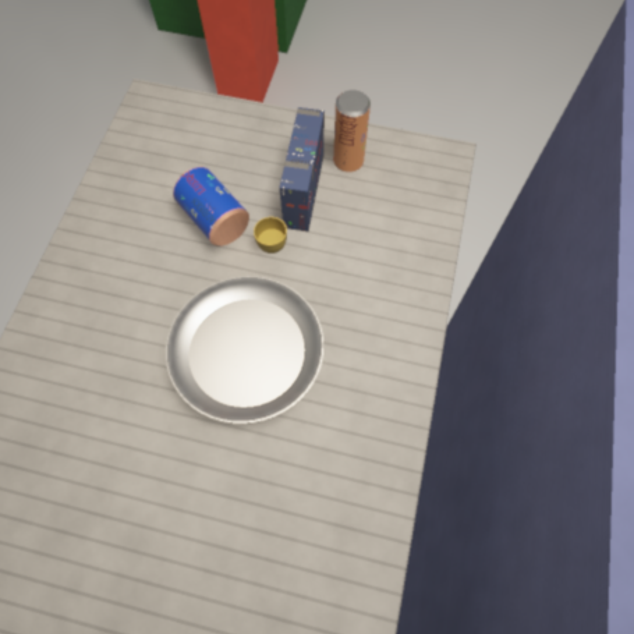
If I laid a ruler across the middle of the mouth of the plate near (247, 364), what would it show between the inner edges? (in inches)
9 inches
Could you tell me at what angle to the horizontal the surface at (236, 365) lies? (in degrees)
0°
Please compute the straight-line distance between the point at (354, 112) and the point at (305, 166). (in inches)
4 inches
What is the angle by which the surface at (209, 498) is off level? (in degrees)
0°
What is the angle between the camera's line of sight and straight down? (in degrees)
25°
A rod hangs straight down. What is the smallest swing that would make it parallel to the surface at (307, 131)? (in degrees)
90°
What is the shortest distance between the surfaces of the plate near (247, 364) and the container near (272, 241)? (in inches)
2 inches
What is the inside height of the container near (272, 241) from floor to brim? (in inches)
1 inch
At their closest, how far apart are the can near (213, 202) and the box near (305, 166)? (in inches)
2 inches
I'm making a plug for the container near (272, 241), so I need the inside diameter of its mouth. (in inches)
2 inches
